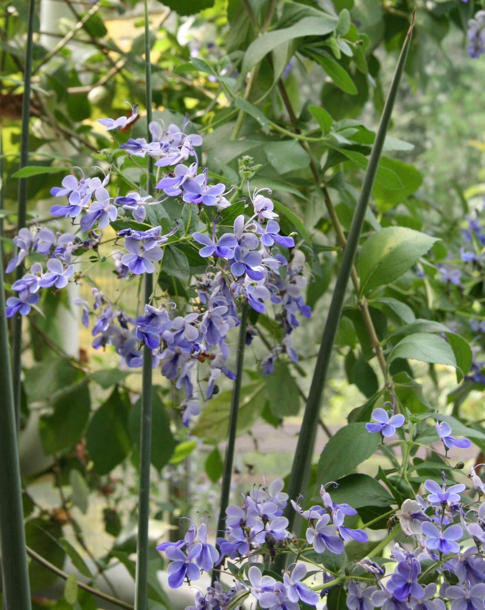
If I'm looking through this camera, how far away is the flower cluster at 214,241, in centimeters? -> The depth is 72.7 cm.
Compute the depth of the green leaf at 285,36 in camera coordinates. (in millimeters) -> Maybe 899 mm.
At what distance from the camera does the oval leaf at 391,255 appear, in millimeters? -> Estimated at 945 mm.
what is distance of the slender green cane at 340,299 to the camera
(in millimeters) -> I'd estimate 759 mm.
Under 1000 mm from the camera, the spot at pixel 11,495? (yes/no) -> Yes
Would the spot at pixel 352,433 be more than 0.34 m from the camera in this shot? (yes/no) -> Yes
